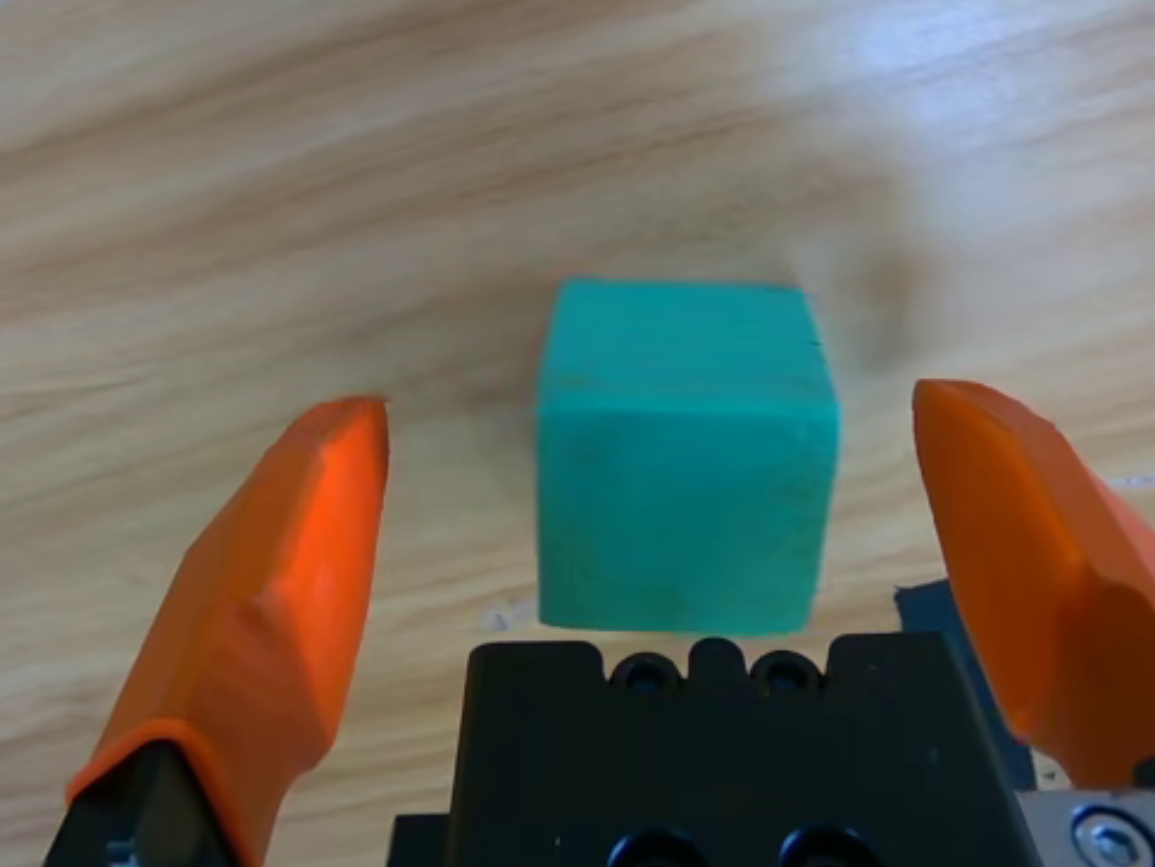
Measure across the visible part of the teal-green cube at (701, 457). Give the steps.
Real size ~ 3.9 cm
Edge pixels: (539, 457), (837, 457)
Size in pixels = 837 - 539 = 298 px
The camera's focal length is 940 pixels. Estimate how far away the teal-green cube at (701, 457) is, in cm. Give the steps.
Distance = focal length * real size / size in pixels = 940 * 3.9 / 298 = 12.3 cm
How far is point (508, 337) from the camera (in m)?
0.162
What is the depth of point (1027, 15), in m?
0.132
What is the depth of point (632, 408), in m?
0.122
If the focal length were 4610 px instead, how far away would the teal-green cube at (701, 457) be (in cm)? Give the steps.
Distance = focal length * real size / size in pixels = 4610 * 3.9 / 298 = 60.3 cm
